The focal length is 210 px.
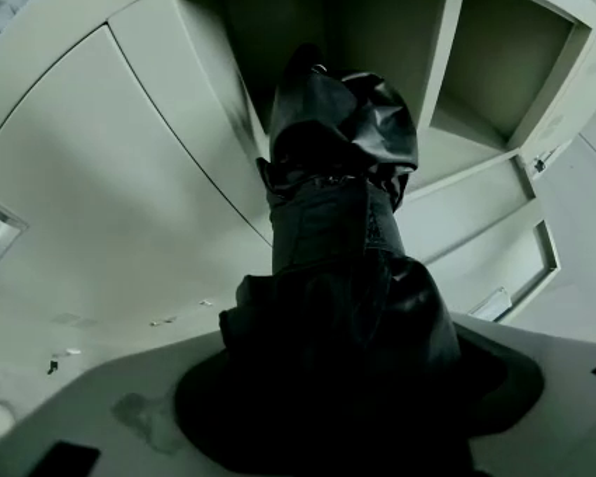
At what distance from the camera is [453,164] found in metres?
0.256

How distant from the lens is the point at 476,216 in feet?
0.790

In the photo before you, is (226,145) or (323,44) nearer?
(226,145)

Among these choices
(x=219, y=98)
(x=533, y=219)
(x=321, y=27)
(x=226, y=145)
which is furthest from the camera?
(x=321, y=27)

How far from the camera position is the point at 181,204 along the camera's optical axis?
0.150m

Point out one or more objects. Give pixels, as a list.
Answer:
- umbrella (333,177)

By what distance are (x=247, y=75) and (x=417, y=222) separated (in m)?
0.467

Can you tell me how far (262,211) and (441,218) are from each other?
23.6cm

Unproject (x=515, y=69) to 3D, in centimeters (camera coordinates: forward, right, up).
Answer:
(15.3, 32.4, 26.6)

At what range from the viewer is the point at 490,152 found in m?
0.243

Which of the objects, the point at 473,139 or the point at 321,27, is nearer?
the point at 473,139

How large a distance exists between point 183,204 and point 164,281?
13.0cm

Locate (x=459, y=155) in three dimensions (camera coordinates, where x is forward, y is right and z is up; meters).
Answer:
(0.259, 0.256, 0.134)

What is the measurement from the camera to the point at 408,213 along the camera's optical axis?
0.257 meters

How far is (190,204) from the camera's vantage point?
15.4cm

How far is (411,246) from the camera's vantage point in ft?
0.826

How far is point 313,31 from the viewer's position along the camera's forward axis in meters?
0.334

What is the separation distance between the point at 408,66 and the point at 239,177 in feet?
0.732
